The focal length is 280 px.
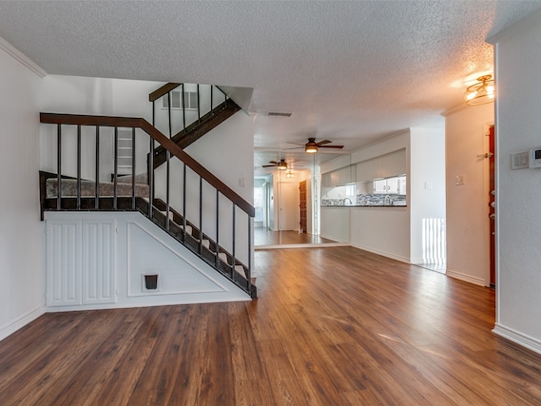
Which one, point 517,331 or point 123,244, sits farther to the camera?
point 123,244

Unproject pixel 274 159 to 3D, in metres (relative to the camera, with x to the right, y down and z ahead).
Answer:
(0.11, -1.21, 7.66)

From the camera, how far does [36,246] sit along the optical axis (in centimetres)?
263

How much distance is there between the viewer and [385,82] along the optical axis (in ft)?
9.89

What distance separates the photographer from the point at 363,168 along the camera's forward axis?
254 inches

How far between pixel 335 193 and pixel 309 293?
4.63 m

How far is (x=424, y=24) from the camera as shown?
2052 millimetres

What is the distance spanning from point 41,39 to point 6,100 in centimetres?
57

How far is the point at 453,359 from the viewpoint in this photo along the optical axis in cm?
187

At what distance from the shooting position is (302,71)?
109 inches

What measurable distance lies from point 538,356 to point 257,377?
6.41 feet

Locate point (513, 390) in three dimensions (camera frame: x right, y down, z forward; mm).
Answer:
(1376, 1058, 1569)

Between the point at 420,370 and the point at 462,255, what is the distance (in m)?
2.74

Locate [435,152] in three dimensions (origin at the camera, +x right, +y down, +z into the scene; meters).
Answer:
(2.94, -0.90, 4.93)

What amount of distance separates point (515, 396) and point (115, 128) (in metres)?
3.61

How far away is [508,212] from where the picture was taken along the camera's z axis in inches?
86.8

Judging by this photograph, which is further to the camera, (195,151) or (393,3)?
(195,151)

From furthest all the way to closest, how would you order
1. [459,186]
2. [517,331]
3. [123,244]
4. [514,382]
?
[459,186] → [123,244] → [517,331] → [514,382]

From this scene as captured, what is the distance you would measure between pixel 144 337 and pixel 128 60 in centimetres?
242

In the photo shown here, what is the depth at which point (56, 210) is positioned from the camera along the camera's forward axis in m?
2.68

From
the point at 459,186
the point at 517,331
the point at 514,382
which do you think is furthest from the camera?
the point at 459,186

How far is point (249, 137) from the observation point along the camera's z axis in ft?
13.3

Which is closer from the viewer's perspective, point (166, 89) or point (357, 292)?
point (357, 292)
